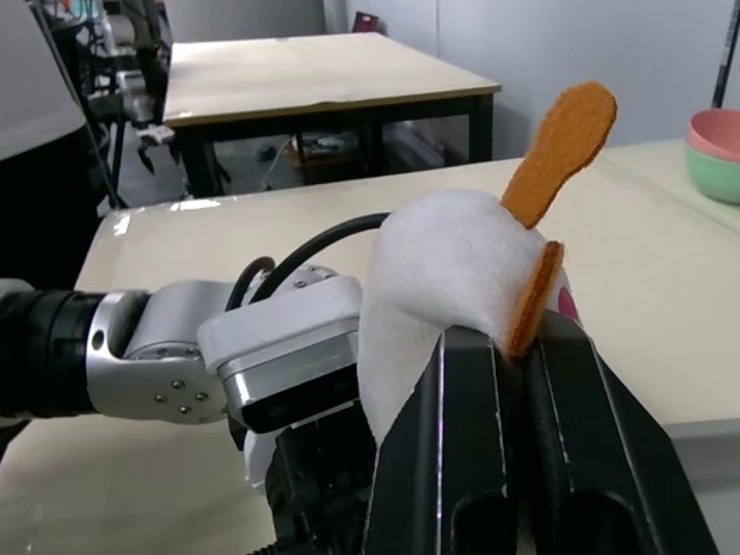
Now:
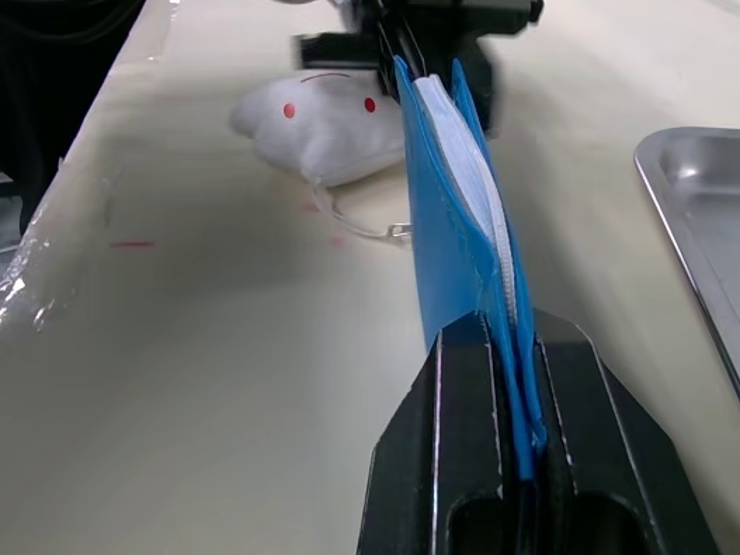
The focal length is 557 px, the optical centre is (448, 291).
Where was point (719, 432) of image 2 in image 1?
out of view
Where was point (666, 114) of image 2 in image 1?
hidden
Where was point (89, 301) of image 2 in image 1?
out of view
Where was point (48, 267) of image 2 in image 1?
out of view
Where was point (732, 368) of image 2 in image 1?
out of view
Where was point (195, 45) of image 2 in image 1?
hidden
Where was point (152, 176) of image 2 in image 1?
out of view
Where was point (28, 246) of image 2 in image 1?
out of view
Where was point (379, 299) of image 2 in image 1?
out of view
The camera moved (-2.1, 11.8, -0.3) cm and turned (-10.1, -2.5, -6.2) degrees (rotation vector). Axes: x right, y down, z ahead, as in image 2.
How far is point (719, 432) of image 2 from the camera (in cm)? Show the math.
Same point in image 1: out of view, so can't triangulate
Depth by eye ≈ 16.8 cm
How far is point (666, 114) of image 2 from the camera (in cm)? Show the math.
Same point in image 1: hidden, so can't triangulate
Depth by eye ≈ 35.8 cm
